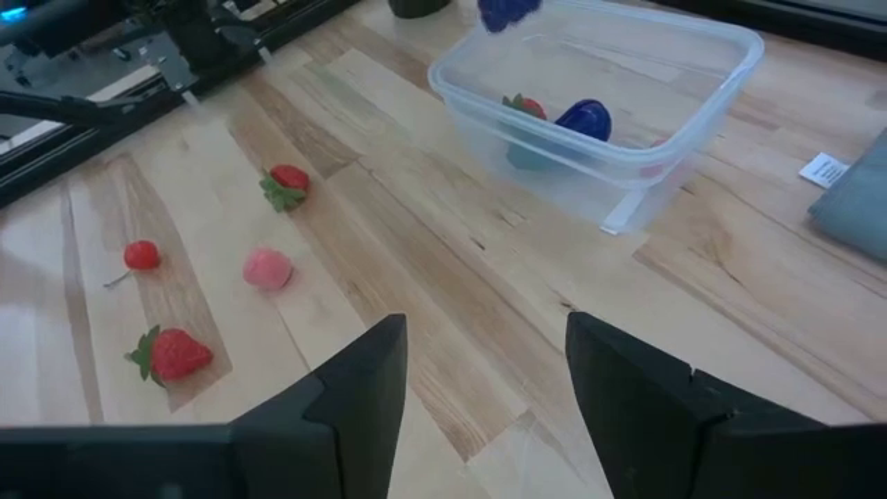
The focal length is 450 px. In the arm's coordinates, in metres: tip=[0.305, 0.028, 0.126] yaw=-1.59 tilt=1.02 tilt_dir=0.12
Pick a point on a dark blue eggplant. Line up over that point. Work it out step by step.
Dark blue eggplant: at (586, 119)
Spot straight below the gripper: (533, 462)
Gap right in the image ≈ 0.063 m
Gap up in the image ≈ 0.207 m
Image right, in the arm's axes = (cos(yaw), sin(yaw)) = (cos(-1.59), sin(-1.59)) = (-0.019, -1.000)
Image up, in the arm's axes = (-sin(yaw), cos(yaw)) = (1.000, -0.019)
Move = gap right × image right + gap up × image up = 0.063 × (-0.019, -1.000) + 0.207 × (1.000, -0.019) = (0.206, -0.067) m
Goal = tip + move = (0.305, 0.028) + (0.206, -0.067) = (0.511, -0.039) m
Distance to move = √(0.206² + (-0.067)²) = 0.217 m
Already lined up (within 0.02 m)? 0.217 ≥ 0.02, so no
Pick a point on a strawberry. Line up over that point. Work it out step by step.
Strawberry: at (171, 354)
Spot straight below the gripper: (533, 462)
Gap right in the image ≈ -0.224 m
Gap up in the image ≈ 0.071 m
Image right, in the arm's axes = (cos(yaw), sin(yaw)) = (cos(-1.59), sin(-1.59)) = (-0.019, -1.000)
Image up, in the arm's axes = (-sin(yaw), cos(yaw)) = (1.000, -0.019)
Move = gap right × image right + gap up × image up = -0.224 × (-0.019, -1.000) + 0.071 × (1.000, -0.019) = (0.075, 0.223) m
Goal = tip + move = (0.305, 0.028) + (0.075, 0.223) = (0.380, 0.251) m
Distance to move = √(0.075² + 0.223²) = 0.235 m
Already lined up (within 0.02 m)? 0.235 ≥ 0.02, so no
